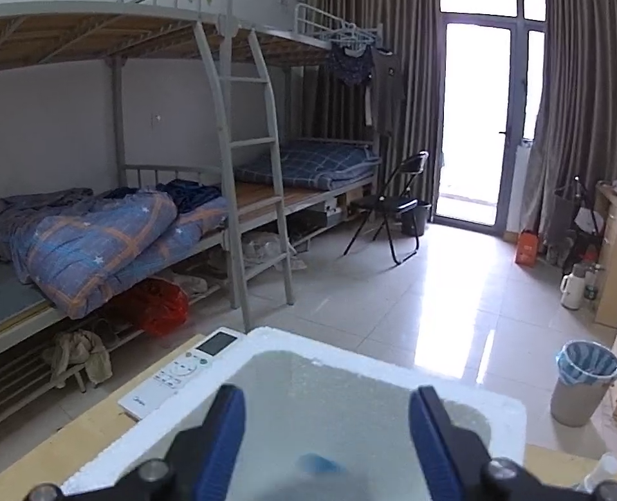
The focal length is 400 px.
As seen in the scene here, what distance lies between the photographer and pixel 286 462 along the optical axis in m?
0.244

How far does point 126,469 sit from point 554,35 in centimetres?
357.8

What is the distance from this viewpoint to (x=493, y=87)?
9.746ft

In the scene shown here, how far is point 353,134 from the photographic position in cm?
357.5

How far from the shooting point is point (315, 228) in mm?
2971

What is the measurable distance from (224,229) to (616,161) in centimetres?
293.1

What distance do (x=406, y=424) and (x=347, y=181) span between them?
296.4 centimetres

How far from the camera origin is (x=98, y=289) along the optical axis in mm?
1212

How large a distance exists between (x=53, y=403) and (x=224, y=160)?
1238mm

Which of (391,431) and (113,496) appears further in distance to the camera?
(391,431)

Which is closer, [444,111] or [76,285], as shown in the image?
[76,285]

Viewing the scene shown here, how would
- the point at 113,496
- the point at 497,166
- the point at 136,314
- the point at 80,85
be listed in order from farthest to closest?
the point at 497,166, the point at 80,85, the point at 136,314, the point at 113,496

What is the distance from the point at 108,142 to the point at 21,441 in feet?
5.880

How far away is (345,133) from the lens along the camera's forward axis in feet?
11.902

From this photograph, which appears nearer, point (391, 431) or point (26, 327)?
point (391, 431)

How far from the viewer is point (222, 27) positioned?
1548mm

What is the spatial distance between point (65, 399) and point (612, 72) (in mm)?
4060

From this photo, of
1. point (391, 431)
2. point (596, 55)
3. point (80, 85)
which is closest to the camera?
point (391, 431)

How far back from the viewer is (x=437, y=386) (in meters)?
0.198

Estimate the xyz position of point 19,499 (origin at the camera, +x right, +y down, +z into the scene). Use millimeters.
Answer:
(-281, 223, 241)

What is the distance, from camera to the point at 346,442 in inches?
8.77

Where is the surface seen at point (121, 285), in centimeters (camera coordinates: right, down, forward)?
(-68.3, 11.2, 132.2)

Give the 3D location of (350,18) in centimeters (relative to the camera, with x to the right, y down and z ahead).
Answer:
(36.3, -220.8, 325.1)
